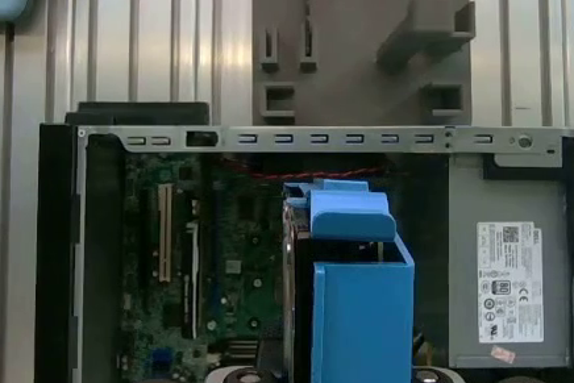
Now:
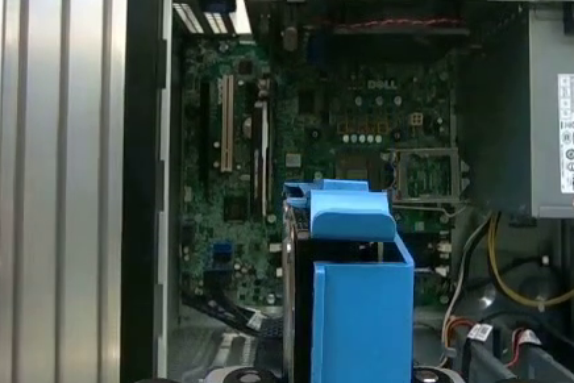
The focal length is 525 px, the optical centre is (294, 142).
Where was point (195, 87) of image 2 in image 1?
[135, 193]
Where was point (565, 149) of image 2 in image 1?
[483, 298]
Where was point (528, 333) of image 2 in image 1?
out of view
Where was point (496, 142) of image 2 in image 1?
[425, 271]
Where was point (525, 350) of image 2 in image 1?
out of view
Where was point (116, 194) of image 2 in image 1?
hidden
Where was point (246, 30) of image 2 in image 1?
hidden
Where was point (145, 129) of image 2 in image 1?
[57, 287]
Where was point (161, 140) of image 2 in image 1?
[74, 296]
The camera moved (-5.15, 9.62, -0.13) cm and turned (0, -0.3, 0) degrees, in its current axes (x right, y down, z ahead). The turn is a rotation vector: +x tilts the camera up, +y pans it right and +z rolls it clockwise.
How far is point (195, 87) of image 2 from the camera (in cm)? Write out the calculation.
Match in image 1: (135, 193)
Lens distortion: small
With the camera's turn undone = (135, 193) rotated by (0, 0.3, 0) degrees = (138, 193)
Shift in y = 193 - 87 = 106 px
Pixels from centre = 193 - 142 = 51 px
Depth = (focal length × move down - pixels from centre × move ahead) / shift = (525 × 9.62 - 51 × (-0.13)) / 106 = (5050.5 - (-6.63)) / 106 = 5057.13 / 106 = 47.7 cm
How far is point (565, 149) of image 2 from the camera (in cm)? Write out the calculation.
Match in image 1: (483, 298)
Lens distortion: small
With the camera's turn undone = (483, 298) rotated by (0, 0.3, 0) degrees = (486, 298)
Shift in y = 298 - 149 = 149 px
Pixels from centre = 298 - 142 = 156 px
Depth = (focal length × move down - pixels from centre × move ahead) / shift = (525 × 9.62 - 156 × (-0.13)) / 149 = (5050.5 - (-20.28)) / 149 = 5070.78 / 149 = 34.0 cm
